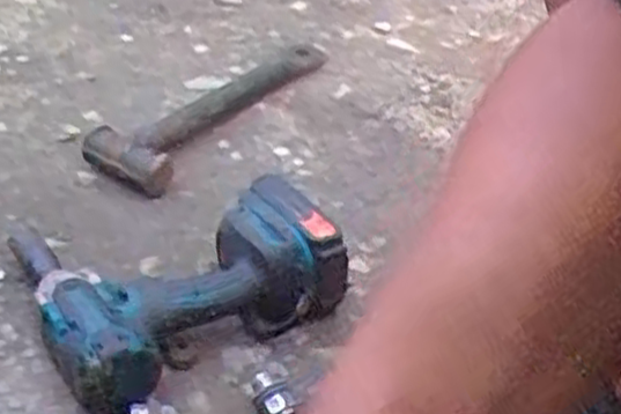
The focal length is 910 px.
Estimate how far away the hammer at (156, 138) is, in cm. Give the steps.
Edges: (85, 159), (328, 57)
Physical size across the line of sight ≈ 28.7 cm
Apparent size = √((328 - 85)² + (159 - 57)²) = 264 px
Distance = focal length × physical size / apparent size = 910 × 28.7 / 264 = 98.9 cm
